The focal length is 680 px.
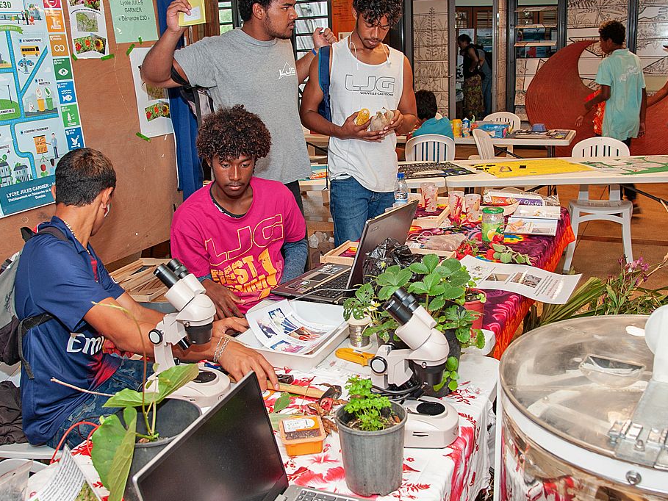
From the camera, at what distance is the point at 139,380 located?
7.20 feet

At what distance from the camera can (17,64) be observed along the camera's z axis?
308cm

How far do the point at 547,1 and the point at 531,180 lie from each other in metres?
7.24

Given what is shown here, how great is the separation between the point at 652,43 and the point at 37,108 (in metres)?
9.45

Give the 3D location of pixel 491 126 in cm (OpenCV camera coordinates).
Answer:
(159, -125, 689)

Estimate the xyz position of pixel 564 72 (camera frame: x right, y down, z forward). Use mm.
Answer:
(3105, -2400, 9187)

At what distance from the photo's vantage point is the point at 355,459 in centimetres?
131

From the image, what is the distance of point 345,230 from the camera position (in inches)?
132

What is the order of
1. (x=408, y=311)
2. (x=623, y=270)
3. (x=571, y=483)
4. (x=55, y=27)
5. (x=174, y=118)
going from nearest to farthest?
(x=571, y=483) → (x=408, y=311) → (x=623, y=270) → (x=55, y=27) → (x=174, y=118)

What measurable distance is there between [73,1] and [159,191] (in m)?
1.12

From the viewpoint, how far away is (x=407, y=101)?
11.4 ft

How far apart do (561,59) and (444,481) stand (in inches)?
347

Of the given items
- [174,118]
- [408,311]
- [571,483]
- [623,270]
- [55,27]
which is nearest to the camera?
[571,483]

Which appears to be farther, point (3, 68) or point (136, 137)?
point (136, 137)

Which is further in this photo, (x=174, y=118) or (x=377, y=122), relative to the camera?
(x=174, y=118)

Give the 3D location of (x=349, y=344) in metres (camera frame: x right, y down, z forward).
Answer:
(0.05, 0.27, 2.01)

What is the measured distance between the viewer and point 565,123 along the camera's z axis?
30.5 feet

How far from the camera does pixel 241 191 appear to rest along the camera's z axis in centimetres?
252

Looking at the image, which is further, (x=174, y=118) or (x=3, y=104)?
(x=174, y=118)

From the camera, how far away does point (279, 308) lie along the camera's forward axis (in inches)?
84.6

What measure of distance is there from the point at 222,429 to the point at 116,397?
22 centimetres

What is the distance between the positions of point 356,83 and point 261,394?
223cm

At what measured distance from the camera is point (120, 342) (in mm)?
1894
